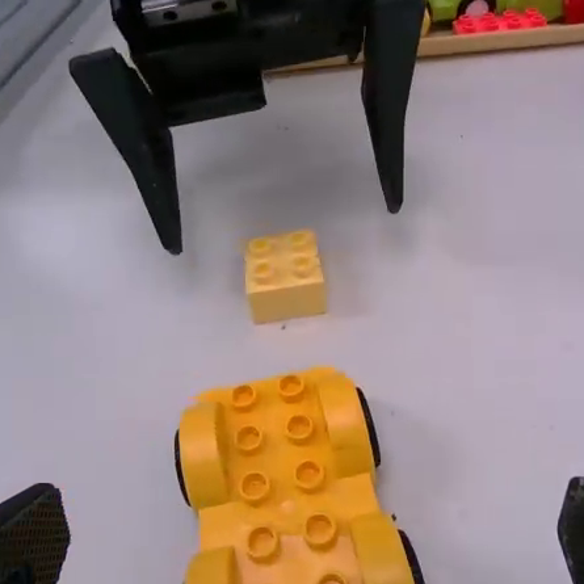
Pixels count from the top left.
(1) What's the spacing between the jaw tips and the toy vehicle at (301, 551)? Answer in a sentence.
Solution: That's about 0.049 m.
(2) How much space is there between your fingertips and the block at (284, 272)? Answer in a sentence.
Solution: It's 0.129 m.
